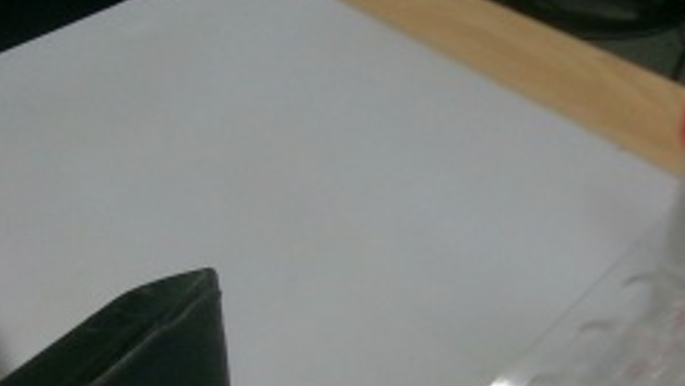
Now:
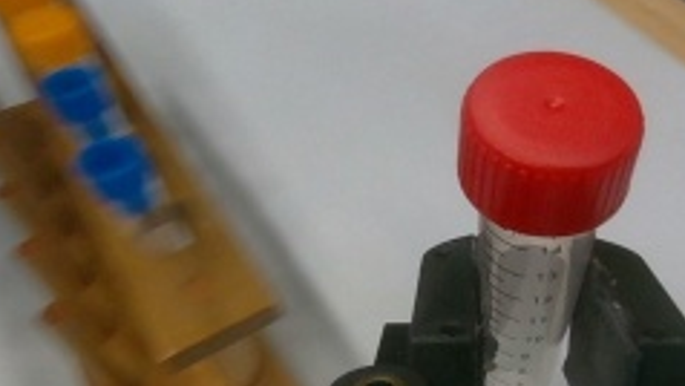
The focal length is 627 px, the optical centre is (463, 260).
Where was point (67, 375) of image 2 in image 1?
out of view
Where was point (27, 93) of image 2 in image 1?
out of view
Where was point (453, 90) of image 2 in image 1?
[242, 171]
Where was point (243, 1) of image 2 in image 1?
[18, 121]
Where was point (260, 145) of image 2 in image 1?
[18, 285]
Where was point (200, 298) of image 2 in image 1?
out of view
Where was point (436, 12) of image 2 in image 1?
[228, 87]
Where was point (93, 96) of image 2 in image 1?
out of view
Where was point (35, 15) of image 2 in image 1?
out of view
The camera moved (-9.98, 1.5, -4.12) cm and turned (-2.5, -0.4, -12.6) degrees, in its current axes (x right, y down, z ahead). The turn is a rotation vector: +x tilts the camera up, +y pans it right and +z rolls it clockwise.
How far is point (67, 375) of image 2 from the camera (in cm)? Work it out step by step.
Same point in image 1: out of view, so can't triangulate
Depth by eye ~ 25.8 cm
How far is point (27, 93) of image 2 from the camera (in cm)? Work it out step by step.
Same point in image 1: out of view, so can't triangulate
Depth by eye ~ 36.4 cm
